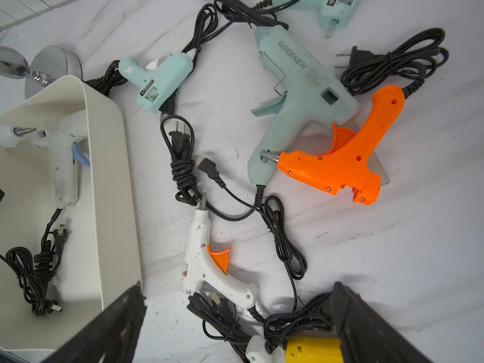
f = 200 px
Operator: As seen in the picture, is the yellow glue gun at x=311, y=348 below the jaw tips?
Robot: yes
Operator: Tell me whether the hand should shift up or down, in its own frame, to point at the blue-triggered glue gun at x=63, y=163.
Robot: down
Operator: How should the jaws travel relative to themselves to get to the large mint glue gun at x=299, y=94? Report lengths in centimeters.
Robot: right by 6.6 cm; up by 6.8 cm; forward by 18.7 cm
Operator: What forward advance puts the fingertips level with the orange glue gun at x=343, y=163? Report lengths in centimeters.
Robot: about 12.8 cm
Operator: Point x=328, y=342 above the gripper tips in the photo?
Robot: no
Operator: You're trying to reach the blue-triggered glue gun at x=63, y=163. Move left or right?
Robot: left
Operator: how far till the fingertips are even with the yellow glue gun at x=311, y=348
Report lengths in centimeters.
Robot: about 5.7 cm
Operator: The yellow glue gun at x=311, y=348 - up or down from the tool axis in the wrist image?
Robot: down
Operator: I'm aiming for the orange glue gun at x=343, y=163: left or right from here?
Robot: right
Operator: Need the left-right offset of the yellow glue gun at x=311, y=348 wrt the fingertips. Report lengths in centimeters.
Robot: right by 7.6 cm
